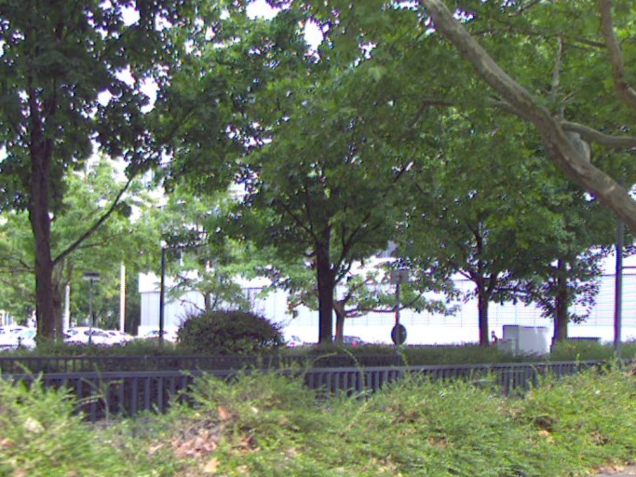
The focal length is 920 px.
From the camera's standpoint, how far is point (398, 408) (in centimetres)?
836

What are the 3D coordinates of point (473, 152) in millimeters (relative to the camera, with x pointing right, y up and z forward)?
(3635, 1948, 24045)

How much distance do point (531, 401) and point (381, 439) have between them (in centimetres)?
309

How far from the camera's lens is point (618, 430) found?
1017cm

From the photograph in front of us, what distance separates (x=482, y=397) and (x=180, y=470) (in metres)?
3.54

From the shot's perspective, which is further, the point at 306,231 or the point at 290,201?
the point at 306,231

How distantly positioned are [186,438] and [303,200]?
16.9 meters

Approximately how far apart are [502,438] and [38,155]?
12.3 m

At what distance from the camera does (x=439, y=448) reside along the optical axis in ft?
25.1

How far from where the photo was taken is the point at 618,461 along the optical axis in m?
10.2

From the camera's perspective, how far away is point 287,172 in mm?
22363

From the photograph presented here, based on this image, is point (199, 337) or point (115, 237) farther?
point (115, 237)

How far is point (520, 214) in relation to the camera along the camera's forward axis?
25.5 metres

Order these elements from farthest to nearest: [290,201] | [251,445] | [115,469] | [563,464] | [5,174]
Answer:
[290,201] > [5,174] > [563,464] > [251,445] > [115,469]

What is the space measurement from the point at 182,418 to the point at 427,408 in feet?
8.15

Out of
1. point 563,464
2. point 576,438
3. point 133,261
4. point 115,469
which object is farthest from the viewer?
point 133,261

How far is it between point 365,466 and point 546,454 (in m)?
2.56

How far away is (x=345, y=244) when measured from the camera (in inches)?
968

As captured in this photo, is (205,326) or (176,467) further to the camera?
(205,326)

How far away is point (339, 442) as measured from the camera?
7210 millimetres

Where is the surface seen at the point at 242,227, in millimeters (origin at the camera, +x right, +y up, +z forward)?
(-2033, 278, 24933)

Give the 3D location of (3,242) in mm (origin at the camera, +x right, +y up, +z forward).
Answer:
(-9962, -25, 28329)

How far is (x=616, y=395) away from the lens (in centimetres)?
1054
